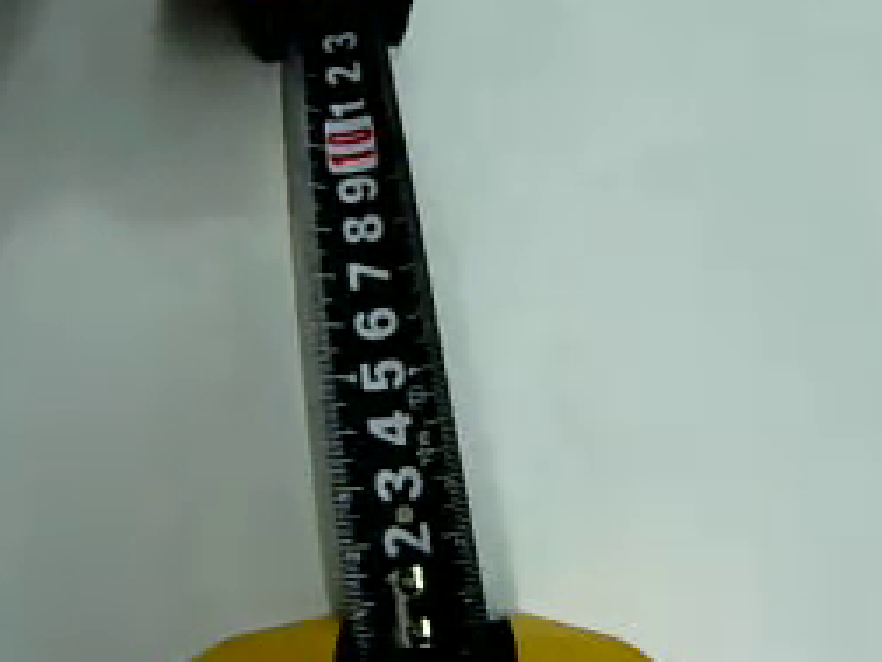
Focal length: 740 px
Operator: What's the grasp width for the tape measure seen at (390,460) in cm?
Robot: Roughly 2.3 cm
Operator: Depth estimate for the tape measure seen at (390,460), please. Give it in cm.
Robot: Roughly 11.8 cm
